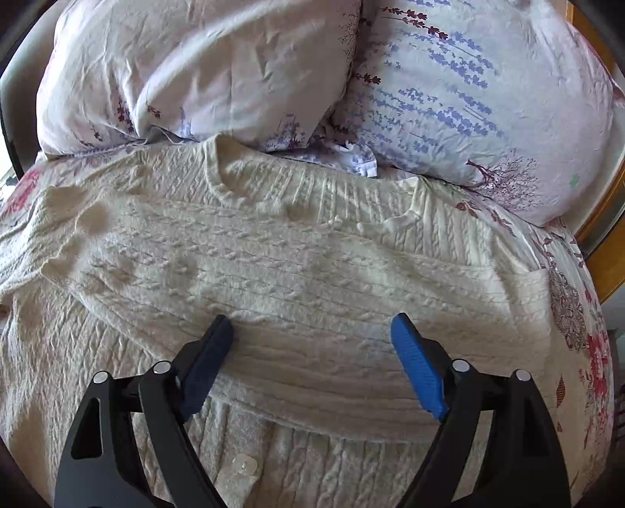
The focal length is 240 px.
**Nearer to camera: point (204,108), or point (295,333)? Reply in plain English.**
Point (204,108) and point (295,333) differ in depth, and the closer of them is point (295,333).

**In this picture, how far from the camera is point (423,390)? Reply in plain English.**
Measured from the camera, point (423,390) is 2.9 inches away.

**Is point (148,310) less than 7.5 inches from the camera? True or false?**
true

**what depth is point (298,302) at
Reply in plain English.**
The depth of point (298,302) is 5.1 inches.

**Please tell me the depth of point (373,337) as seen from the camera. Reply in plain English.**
Point (373,337) appears at a camera distance of 4.9 inches.

